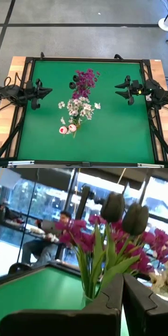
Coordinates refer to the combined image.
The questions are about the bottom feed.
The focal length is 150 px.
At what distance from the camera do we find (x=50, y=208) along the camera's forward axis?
4.047 meters

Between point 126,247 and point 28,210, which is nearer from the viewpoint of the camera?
point 126,247

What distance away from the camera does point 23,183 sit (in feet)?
13.541

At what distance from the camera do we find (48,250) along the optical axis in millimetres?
2687

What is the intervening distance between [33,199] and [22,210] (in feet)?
1.332

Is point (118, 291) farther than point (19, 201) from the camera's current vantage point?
No

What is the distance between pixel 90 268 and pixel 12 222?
2.568 meters

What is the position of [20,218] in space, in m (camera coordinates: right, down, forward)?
(-1.167, -0.624, 3.056)

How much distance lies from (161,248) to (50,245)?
2.521 meters

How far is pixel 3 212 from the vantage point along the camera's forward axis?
2.424 meters

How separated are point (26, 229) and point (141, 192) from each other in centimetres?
267.7

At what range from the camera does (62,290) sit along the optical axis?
644 mm

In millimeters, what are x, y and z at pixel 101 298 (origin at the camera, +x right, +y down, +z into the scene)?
(8, 21, 67)

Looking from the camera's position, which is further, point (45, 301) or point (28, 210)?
point (28, 210)

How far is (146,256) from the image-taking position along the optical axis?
24.1 centimetres

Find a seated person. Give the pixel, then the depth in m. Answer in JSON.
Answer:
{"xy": [46, 254], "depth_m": 2.725}

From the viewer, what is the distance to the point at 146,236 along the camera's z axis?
0.801 ft

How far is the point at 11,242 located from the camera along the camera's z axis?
388.8cm
